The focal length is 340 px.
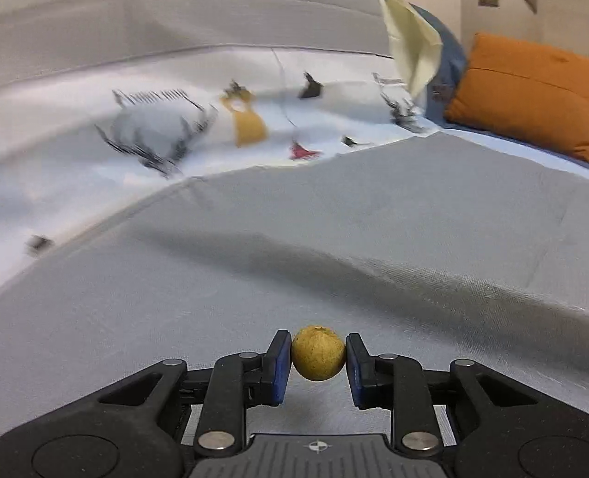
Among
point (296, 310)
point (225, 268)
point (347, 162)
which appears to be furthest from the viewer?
point (347, 162)

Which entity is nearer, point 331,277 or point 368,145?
point 331,277

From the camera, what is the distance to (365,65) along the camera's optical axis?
72.8cm

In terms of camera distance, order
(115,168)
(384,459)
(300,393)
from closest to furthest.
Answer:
(384,459) → (300,393) → (115,168)

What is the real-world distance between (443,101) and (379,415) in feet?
3.638

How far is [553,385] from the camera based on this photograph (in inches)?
5.98

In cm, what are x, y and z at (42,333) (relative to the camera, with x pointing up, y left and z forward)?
(-7.3, 20.9, 22.1)

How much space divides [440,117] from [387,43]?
1.126 feet

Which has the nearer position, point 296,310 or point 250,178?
point 296,310

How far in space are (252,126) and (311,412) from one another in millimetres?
491

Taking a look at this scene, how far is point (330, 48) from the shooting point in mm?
657

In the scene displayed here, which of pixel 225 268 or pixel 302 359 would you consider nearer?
pixel 302 359

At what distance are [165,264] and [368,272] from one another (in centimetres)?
18.4

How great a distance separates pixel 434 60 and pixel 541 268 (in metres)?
0.784

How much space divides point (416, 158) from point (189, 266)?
0.460 meters

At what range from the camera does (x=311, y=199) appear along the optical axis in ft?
1.306

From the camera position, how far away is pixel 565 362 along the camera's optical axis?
0.527ft

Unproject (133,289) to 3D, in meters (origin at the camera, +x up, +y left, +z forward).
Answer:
(-0.041, 0.139, 0.273)

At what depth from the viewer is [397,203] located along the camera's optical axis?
0.401 m

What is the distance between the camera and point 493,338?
0.190 meters

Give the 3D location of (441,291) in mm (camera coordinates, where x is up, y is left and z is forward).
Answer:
(-34, -95, 207)

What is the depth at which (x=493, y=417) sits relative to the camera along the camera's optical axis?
0.182ft

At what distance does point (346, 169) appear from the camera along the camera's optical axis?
0.516 meters
